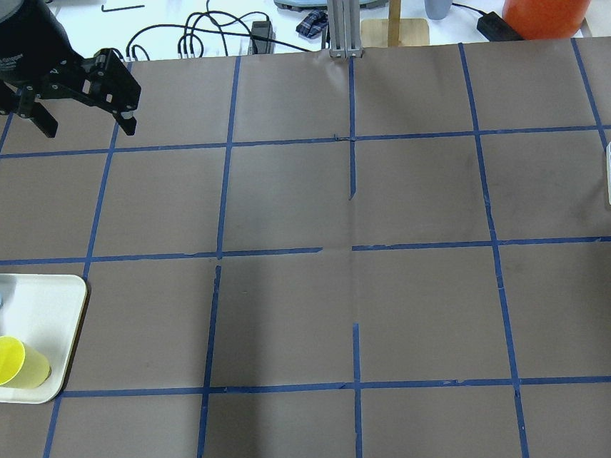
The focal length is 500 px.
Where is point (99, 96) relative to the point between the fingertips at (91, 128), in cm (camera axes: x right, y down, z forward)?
4.0, -1.5, -6.3
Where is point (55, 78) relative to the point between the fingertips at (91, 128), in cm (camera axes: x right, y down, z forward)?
1.1, -2.4, -9.1
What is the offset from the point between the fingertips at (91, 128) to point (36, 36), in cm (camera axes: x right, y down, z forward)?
2.6, -4.1, -14.2
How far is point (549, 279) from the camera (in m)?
0.84
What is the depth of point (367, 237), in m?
0.90
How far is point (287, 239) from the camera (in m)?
0.90
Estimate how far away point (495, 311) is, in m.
0.82
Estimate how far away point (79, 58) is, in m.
0.47
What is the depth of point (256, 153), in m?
0.98
